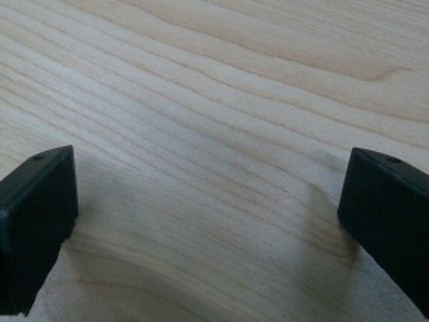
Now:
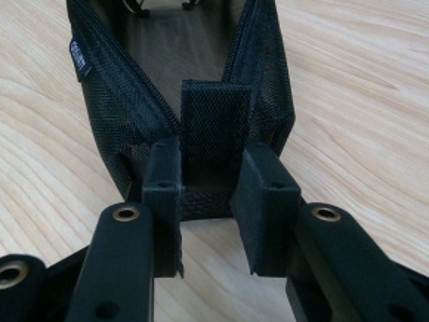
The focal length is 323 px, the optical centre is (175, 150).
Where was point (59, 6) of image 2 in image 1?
out of view
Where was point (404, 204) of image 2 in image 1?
out of view
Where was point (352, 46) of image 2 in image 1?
out of view
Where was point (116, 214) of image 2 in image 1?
on the gripper
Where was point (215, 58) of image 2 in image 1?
out of view
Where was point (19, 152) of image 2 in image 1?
out of view
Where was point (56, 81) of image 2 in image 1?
out of view
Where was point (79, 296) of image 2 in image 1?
on the gripper
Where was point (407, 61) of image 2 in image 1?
out of view
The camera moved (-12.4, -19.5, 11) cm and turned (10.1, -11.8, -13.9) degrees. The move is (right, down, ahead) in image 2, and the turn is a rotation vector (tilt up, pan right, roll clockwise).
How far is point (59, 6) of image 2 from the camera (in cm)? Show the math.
Same point in image 1: out of view, so can't triangulate
Estimated depth ≈ 28.6 cm
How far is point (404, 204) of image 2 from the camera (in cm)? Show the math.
Same point in image 1: out of view, so can't triangulate
Estimated depth ≈ 15.0 cm
